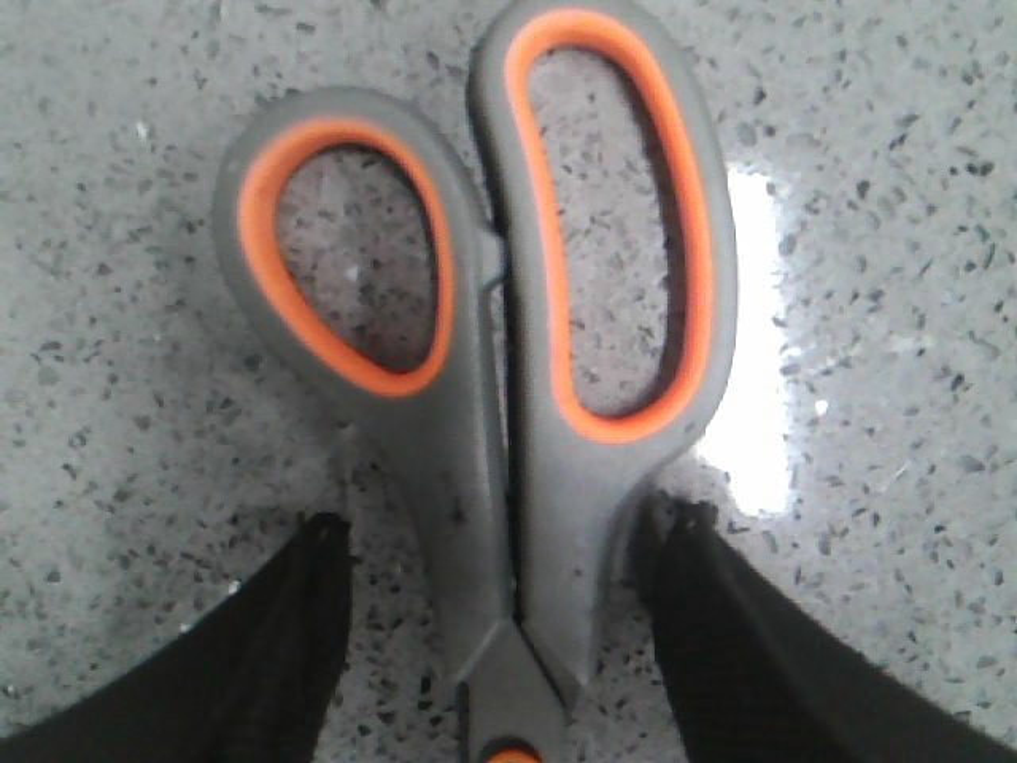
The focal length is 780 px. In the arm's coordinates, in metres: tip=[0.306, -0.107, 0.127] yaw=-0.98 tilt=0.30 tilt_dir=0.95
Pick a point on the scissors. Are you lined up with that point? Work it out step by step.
Scissors: pixel (517, 612)
Where the gripper would land: (510, 557)
Error right in the image ≈ 0.001 m
Error up in the image ≈ -0.009 m
Image right, in the arm's axes = (cos(yaw), sin(yaw)) = (cos(-0.98), sin(-0.98)) = (0.557, -0.830)
Image up, in the arm's axes = (-sin(yaw), cos(yaw)) = (0.830, 0.557)
Move = error right × image right + error up × image up = 0.001 × (0.557, -0.830) + (-0.009) × (0.830, 0.557) = (-0.007, -0.006) m
Goal = tip + move = (0.306, -0.107) + (-0.007, -0.006) = (0.299, -0.113) m
Length of the move = √((-0.007)² + (-0.006)²) = 0.009 m
Lined up (within 0.02 m)? 0.009 < 0.02, so yes
